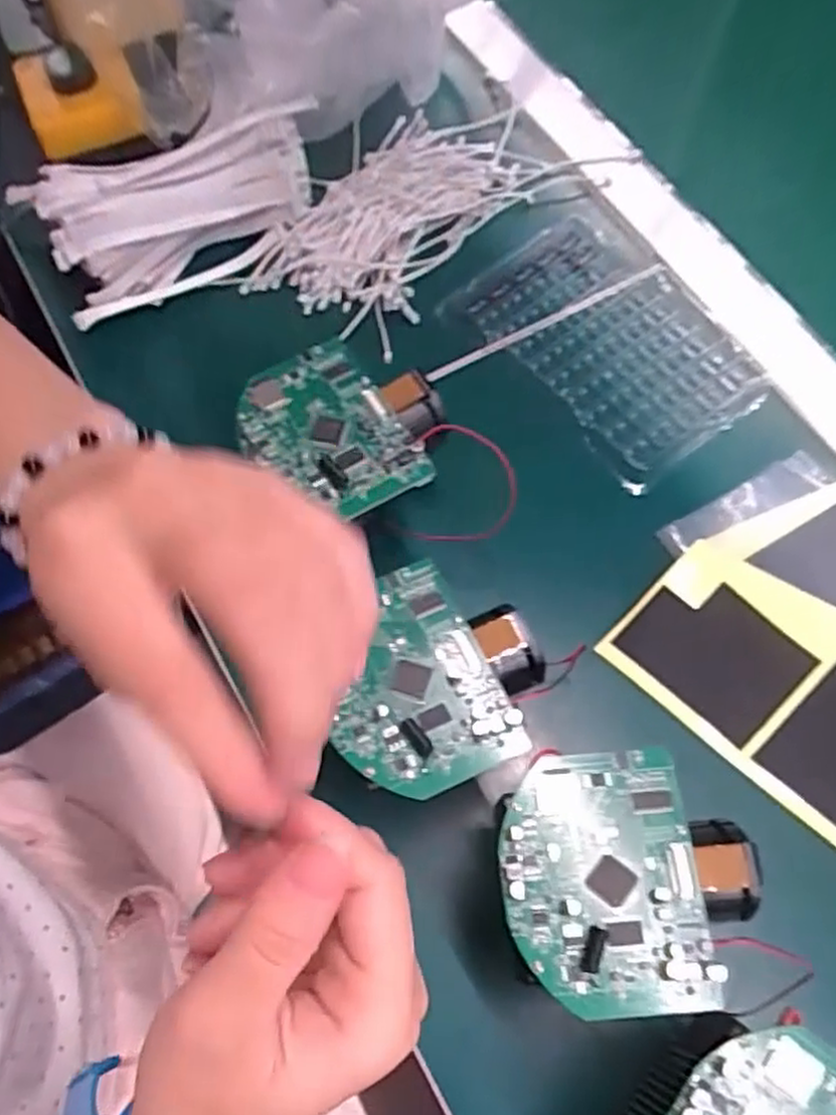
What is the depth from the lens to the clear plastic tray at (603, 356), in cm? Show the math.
Opposite edges: (508, 253), (709, 441)
True span across the view ≈ 16.1 cm
Span in pixels = sqrt((709 - 508)^2 + (441 - 253)^2) = 275 px
Focal length ≈ 740 px
Distance = focal length * true span / span in pixels = 740 * 16.1 / 275 = 43.3 cm
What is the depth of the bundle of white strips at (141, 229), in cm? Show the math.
Opposite edges: (29, 208), (303, 101)
True span across the view ≈ 17.6 cm
Span in pixels = sqrt((303 - 29)^2 + (208 - 101)^2) = 294 px
Distance = focal length * true span / span in pixels = 740 * 17.6 / 294 = 44.3 cm
